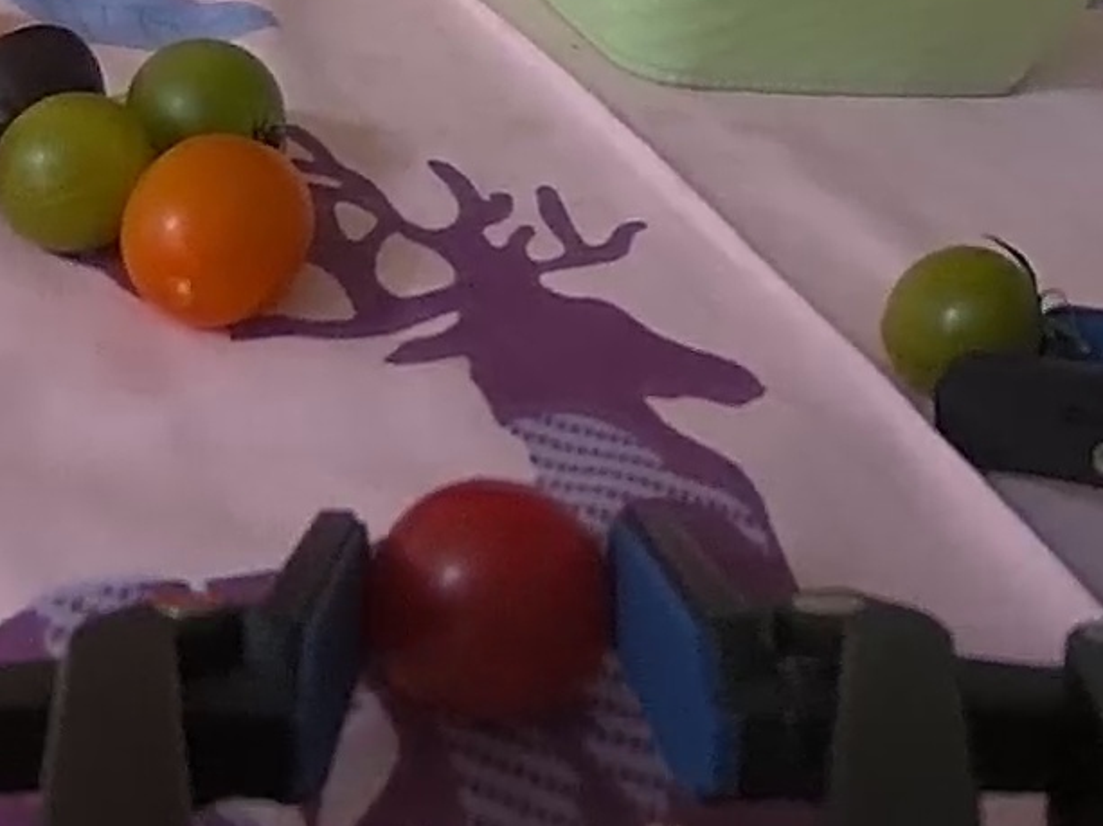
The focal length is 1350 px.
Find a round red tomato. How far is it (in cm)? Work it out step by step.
Location: (486, 598)
Endpoints: (490, 479), (490, 724)
Span in pixels = 724 - 479 = 245 px
Physical span ≈ 2.8 cm
Distance = focal length × physical span / span in pixels = 1350 × 2.8 / 245 = 15.4 cm
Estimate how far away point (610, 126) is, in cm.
28.9
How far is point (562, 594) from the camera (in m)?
0.14
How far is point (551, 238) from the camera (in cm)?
25.5
